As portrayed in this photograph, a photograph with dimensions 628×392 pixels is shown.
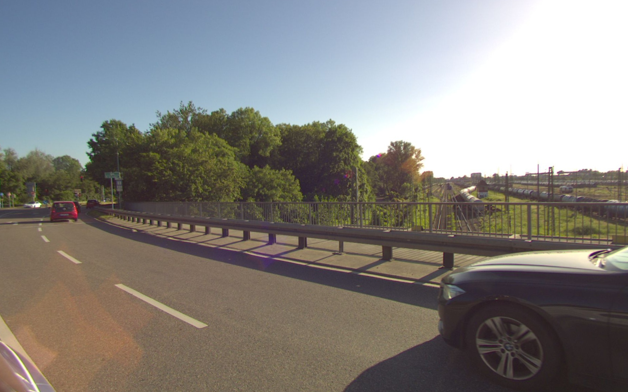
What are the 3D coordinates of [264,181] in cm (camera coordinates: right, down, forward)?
(-647, -184, 4604)

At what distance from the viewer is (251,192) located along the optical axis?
4430 cm

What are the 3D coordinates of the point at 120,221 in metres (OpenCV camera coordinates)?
(-12.32, 1.56, 22.15)

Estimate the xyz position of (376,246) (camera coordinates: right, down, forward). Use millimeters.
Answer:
(1527, 1207, 8687)

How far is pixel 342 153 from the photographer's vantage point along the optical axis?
64.8 meters

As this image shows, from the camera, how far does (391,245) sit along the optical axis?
8588 mm

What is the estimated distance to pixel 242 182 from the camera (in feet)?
135

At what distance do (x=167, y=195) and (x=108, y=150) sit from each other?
14820 mm

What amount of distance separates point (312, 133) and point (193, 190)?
39742mm

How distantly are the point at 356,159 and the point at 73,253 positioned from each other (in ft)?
219

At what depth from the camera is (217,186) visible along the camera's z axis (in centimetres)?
3827

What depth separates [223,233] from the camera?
40.0ft

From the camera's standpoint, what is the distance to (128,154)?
4174 centimetres

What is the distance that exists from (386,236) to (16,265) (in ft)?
26.4

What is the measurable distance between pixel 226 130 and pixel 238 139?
1502 centimetres

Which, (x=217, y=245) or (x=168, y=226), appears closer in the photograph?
(x=217, y=245)

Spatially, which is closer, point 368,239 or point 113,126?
point 368,239

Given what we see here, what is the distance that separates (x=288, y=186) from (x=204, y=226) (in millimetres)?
34859

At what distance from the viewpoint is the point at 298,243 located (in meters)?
9.67

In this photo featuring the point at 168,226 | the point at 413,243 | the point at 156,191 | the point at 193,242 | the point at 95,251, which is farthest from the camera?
the point at 156,191

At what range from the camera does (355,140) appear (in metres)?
69.6

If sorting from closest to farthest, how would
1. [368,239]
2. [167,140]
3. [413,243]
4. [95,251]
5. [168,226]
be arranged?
[413,243]
[368,239]
[95,251]
[168,226]
[167,140]

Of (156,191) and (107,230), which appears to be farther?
(156,191)
